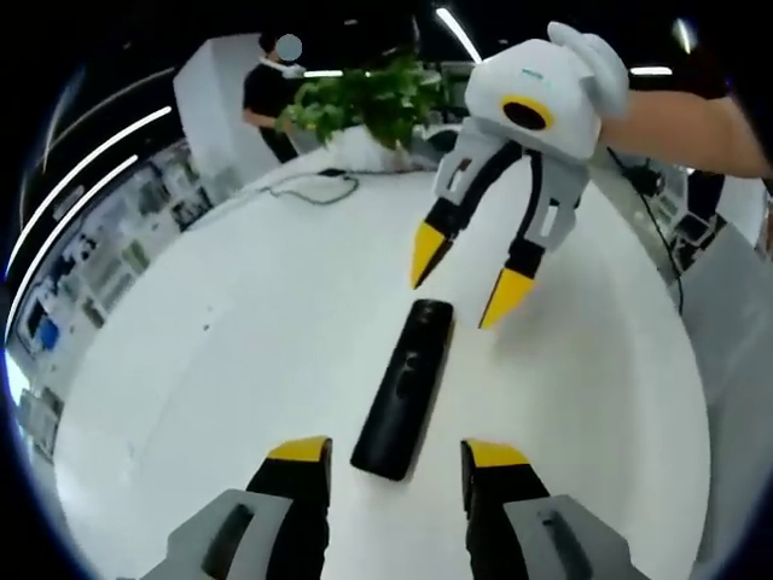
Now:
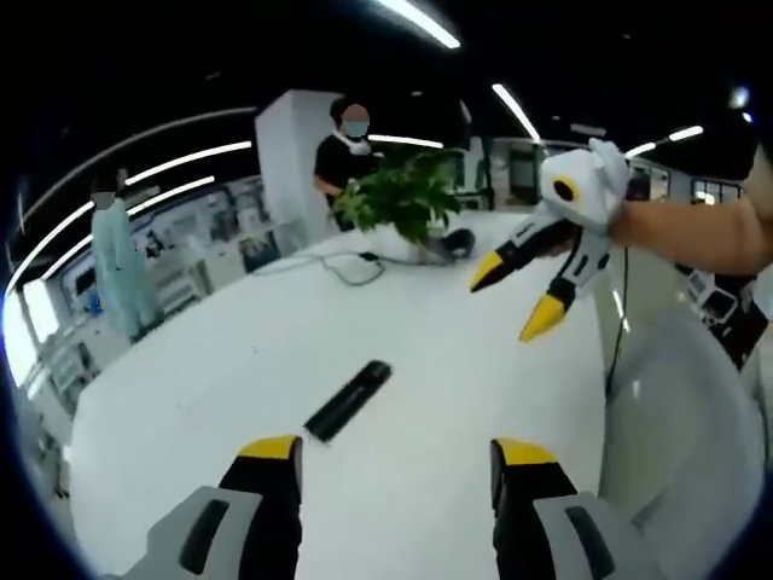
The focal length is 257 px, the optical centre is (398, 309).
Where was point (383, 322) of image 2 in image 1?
[392, 241]
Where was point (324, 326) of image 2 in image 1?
[302, 265]
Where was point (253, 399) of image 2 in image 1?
[227, 418]
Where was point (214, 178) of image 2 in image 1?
[137, 156]
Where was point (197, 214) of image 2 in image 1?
[125, 198]
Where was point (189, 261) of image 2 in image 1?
[122, 247]
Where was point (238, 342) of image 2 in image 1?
[183, 324]
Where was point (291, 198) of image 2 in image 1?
[220, 150]
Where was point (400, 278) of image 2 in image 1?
[380, 190]
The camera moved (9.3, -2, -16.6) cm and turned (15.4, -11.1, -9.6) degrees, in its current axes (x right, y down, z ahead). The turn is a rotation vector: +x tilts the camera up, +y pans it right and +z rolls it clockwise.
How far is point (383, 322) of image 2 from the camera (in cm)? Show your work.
Same point in image 1: (392, 241)
Lens distortion: small
With the camera's turn undone = (392, 241) rotated by (-15.4, 11.1, 9.6) degrees = (447, 315)
Shift in x = 447 - 383 = 64 px
Pixels from centre = 447 - 398 = 49 px
Depth = (focal length · move right - pixels from centre · move ahead) / shift = (257 · 9.3 - 49 · (-16.6)) / 64 = (2390.1 - (-813.4)) / 64 = 3203.5 / 64 = 50.1 cm
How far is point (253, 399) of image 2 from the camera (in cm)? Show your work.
Same point in image 1: (227, 418)
Lens distortion: too large to triangulate
Estimated depth ≈ 34.9 cm
